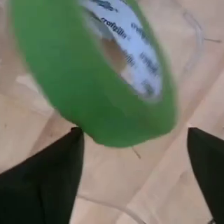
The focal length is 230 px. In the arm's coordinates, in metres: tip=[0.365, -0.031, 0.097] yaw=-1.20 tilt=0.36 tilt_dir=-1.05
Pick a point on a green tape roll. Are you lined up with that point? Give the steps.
Green tape roll: at (95, 64)
Going straight down, the gripper lands at: (137, 139)
Offset right in the image ≈ -0.020 m
Offset up in the image ≈ 0.038 m
Image right, in the arm's axes = (cos(yaw), sin(yaw)) = (cos(-1.20), sin(-1.20)) = (0.362, -0.932)
Image up, in the arm's axes = (-sin(yaw), cos(yaw)) = (0.932, 0.362)
Move = offset right · image right + offset up · image up = -0.020 · (0.362, -0.932) + 0.038 · (0.932, 0.362) = (0.028, 0.032) m
Goal = tip + move = (0.365, -0.031) + (0.028, 0.032) = (0.393, 0.001) m
Distance to move = √(0.028² + 0.032²) = 0.043 m
Lined up (within 0.02 m)? 0.043 ≥ 0.02, so no
